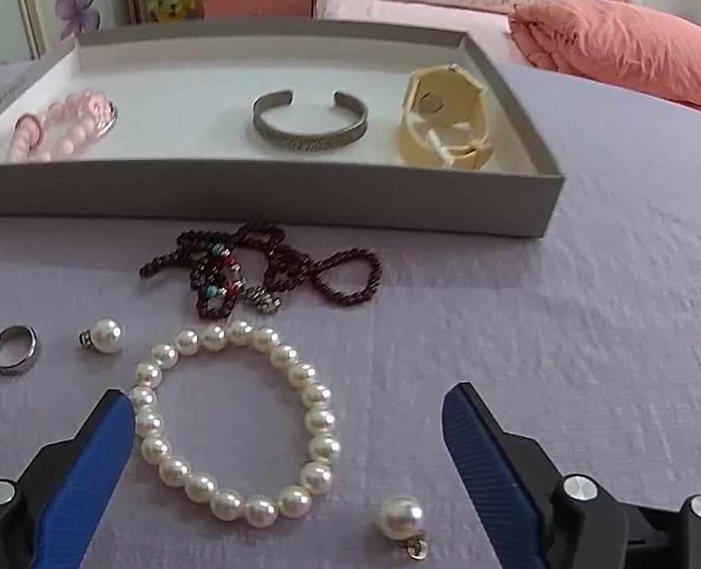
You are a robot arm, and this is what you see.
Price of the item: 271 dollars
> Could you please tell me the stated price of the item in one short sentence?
The stated price is 271 dollars.
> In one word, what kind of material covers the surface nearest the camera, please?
Cloth
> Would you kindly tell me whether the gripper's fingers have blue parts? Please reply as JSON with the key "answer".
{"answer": "yes"}
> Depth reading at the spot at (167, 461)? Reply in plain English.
Measured from the camera, the spot at (167, 461) is 12.7 cm away.
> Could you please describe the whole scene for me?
Several pieces of jewellery, including a loop of pearl-like beads, a ring and a tangle of dark red beads, lie on a pale purple cloth. Behind them is a shallow grey box holding a pink beaded bracelet, an open metal cuff and a yellowish watch-like band. Two blue gripper fingers reach in from the bottom, and pink bedding is visible in the background.
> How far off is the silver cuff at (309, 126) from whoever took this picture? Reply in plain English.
The silver cuff at (309, 126) has a depth from the camera of 26.2 cm.
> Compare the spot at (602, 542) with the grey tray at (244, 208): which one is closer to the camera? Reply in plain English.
Of the two, the spot at (602, 542) and the grey tray at (244, 208), the one nearest the camera is the spot at (602, 542).
